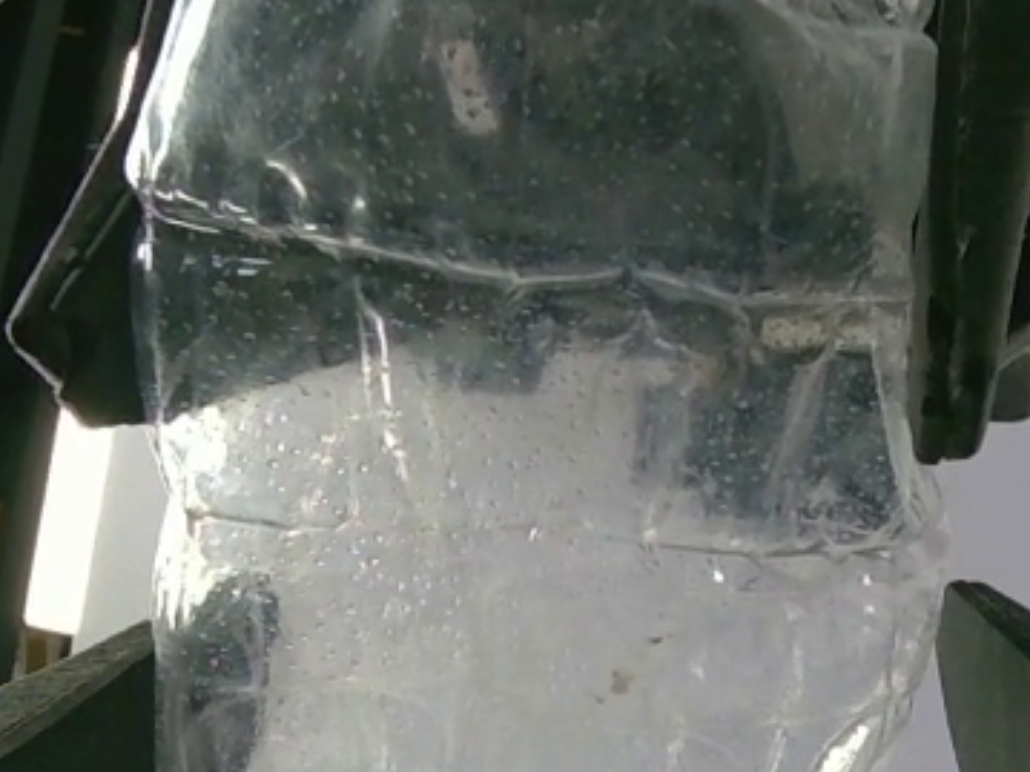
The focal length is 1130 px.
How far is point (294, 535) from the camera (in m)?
0.094
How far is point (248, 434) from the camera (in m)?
0.092
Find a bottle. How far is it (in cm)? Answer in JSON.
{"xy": [667, 627], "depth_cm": 9.7}
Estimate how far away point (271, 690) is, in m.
0.100
